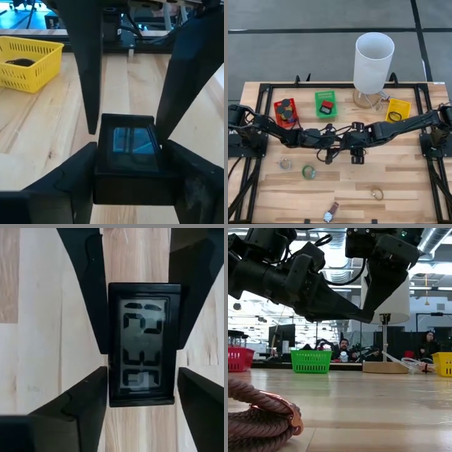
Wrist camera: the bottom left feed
The photo places the digit display at (x=144, y=343) at a depth of 10 centimeters.
The TCP, moving up or down in the tool frame to center on the digit display at (x=144, y=343), needs to go 2 centimeters up.
